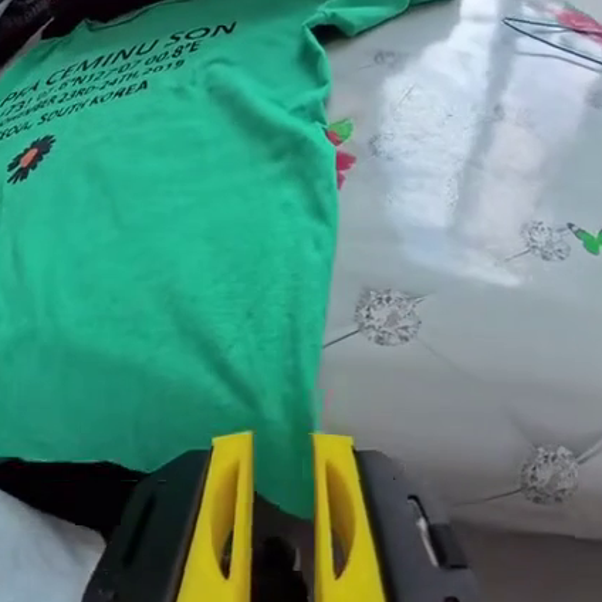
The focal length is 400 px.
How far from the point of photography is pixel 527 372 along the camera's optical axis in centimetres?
22.2

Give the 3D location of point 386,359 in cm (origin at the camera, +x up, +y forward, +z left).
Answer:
(-3.3, 23.5, -5.1)

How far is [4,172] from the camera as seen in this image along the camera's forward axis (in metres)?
0.431

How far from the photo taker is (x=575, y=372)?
219 mm

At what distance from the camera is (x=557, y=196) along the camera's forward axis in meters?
0.292

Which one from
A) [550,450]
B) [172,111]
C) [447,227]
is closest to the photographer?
[550,450]

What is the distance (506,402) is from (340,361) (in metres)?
0.103

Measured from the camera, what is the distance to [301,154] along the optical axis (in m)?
0.327

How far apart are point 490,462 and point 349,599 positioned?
0.189 metres

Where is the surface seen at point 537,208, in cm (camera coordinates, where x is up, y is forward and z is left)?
(8.3, 28.7, -17.8)

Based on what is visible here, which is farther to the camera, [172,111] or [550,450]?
[172,111]

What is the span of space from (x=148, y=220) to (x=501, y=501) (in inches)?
12.88

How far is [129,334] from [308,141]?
0.681ft

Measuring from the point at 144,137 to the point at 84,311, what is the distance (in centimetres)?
19.1

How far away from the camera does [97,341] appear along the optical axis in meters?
0.286

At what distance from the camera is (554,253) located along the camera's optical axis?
0.865 ft

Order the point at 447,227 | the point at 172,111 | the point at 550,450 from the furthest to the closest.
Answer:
the point at 172,111
the point at 447,227
the point at 550,450

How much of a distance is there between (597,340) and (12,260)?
493 millimetres

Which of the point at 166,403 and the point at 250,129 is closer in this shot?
the point at 166,403

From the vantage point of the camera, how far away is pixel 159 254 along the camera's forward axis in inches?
11.75

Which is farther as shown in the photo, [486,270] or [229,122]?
[229,122]

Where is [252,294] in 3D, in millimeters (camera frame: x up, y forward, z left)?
(5, 272, 33)

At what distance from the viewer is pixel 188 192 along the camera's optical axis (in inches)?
12.71
